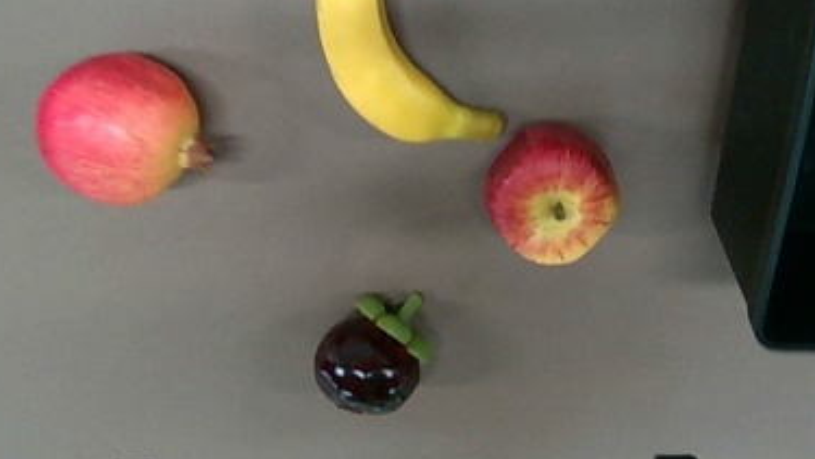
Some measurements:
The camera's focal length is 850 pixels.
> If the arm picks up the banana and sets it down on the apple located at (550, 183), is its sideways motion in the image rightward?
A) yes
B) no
A
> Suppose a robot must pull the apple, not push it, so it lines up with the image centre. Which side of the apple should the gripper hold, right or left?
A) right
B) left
B
